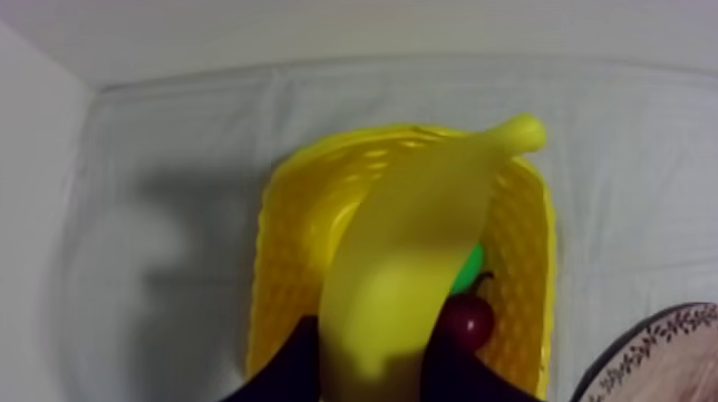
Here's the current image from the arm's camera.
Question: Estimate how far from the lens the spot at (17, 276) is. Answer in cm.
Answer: ~33.6 cm

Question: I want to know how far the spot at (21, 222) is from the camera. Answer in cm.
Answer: ~35.0 cm

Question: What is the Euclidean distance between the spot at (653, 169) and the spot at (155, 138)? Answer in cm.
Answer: ~55.7 cm

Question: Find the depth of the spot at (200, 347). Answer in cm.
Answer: ~38.9 cm

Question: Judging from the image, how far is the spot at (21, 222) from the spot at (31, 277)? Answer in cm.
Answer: ~6.1 cm

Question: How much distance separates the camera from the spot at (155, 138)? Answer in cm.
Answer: ~44.5 cm

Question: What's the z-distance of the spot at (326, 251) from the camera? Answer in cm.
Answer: ~37.9 cm

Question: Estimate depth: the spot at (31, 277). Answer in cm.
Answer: ~35.8 cm

